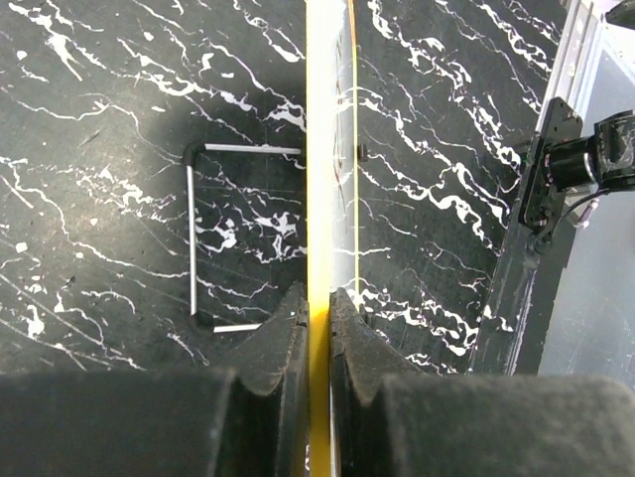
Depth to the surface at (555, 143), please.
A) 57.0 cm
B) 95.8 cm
A) 57.0 cm
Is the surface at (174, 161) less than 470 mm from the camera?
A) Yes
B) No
A) Yes
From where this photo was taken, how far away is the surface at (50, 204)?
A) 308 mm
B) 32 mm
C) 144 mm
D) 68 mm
A) 308 mm
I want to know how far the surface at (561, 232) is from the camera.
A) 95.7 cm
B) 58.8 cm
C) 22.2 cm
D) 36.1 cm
B) 58.8 cm
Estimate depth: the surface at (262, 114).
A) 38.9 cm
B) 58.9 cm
A) 38.9 cm
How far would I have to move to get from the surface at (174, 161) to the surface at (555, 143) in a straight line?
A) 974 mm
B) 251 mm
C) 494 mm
C) 494 mm
